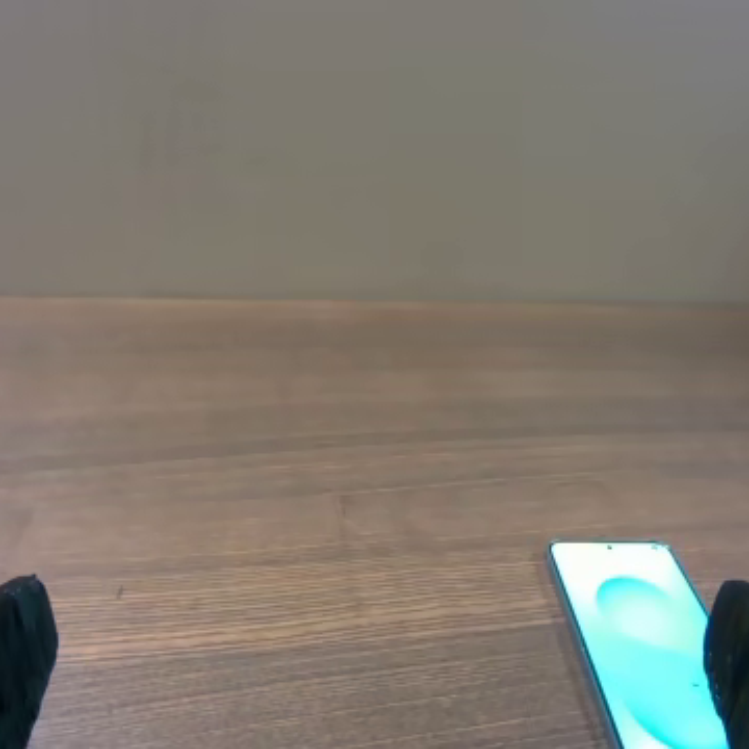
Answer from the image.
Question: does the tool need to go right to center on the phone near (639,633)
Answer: Yes

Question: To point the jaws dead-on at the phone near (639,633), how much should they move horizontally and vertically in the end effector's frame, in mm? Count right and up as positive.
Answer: [117, -174]

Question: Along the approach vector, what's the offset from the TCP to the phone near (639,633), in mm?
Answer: 158

